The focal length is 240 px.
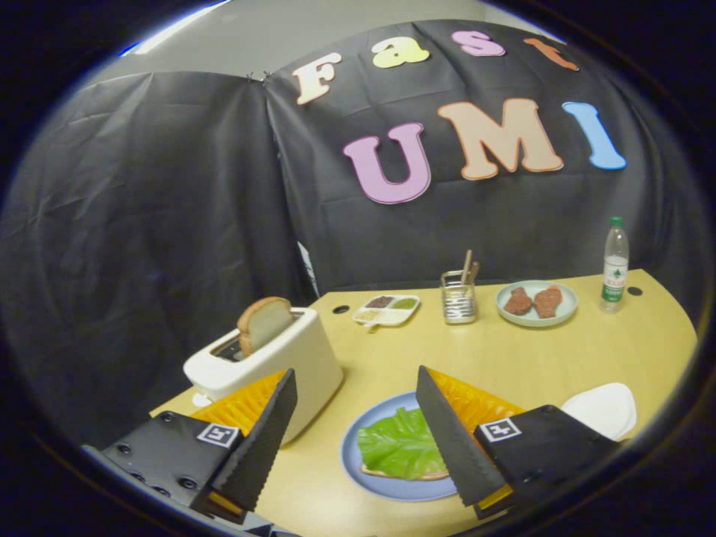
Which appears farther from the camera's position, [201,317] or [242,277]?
[242,277]

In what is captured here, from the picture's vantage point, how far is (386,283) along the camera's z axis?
973 mm

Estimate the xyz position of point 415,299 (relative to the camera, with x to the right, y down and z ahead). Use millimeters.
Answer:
(164, 100, 674)

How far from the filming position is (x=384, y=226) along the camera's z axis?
90.1 centimetres

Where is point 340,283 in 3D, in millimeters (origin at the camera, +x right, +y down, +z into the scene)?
(-75, 75, 1047)

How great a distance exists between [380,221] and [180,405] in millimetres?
924

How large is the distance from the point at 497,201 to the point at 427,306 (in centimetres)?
45.6

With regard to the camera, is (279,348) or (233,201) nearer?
(279,348)

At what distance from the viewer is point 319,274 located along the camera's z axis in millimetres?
1035

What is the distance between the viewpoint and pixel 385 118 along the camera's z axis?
0.741 meters

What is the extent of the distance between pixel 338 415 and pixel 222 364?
0.206 m

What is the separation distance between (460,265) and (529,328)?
43.4cm

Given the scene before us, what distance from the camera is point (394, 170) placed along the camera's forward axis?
0.810 m

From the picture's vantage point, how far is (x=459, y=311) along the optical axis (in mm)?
514

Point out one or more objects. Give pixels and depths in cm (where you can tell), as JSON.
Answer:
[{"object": "white tray", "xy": [601, 409]}, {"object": "water bottle", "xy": [614, 263]}, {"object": "blue plate", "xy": [353, 455], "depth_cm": 22.1}, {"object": "white toaster", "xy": [271, 362], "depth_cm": 26.1}, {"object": "green leaf", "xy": [398, 444], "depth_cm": 22.1}, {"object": "yellow table", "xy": [532, 358], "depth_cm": 32.1}]

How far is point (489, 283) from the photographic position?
764 mm

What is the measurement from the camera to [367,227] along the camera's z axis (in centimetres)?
93.3

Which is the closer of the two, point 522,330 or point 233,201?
point 522,330
